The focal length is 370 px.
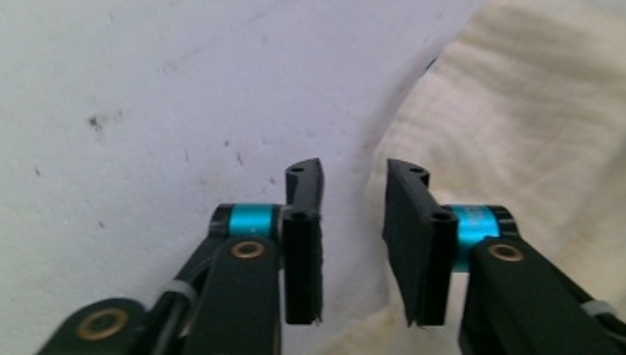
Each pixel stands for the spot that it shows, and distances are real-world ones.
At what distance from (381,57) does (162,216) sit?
0.447 ft

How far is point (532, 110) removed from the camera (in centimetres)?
16.4

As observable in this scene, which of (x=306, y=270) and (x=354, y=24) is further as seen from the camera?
(x=354, y=24)

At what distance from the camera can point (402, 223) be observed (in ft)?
0.28

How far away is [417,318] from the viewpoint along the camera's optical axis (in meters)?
0.08

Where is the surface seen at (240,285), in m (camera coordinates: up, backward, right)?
(-0.018, -0.062, -0.012)

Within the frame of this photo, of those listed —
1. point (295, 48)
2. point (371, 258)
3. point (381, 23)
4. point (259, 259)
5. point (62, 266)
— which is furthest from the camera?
point (381, 23)

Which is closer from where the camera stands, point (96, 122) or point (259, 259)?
point (259, 259)

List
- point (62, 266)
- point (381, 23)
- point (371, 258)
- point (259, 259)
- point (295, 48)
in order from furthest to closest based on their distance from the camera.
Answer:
1. point (381, 23)
2. point (295, 48)
3. point (371, 258)
4. point (62, 266)
5. point (259, 259)

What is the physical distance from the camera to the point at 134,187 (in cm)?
14.2

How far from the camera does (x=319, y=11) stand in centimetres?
20.6

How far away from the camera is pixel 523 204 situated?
5.87 inches

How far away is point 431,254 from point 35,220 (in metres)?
0.13

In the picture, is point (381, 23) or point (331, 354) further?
point (381, 23)

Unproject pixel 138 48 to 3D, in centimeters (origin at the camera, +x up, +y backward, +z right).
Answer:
(5.9, -17.0, -8.0)

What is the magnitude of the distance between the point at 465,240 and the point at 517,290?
0.69 inches

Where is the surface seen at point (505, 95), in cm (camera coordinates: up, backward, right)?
(3.8, -16.8, 8.8)

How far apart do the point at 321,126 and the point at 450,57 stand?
72 mm

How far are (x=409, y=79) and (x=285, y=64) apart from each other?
6.6cm

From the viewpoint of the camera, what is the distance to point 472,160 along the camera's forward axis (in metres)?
0.16

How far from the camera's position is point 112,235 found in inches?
5.21

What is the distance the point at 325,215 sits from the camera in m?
0.15

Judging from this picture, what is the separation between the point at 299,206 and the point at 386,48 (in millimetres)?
150
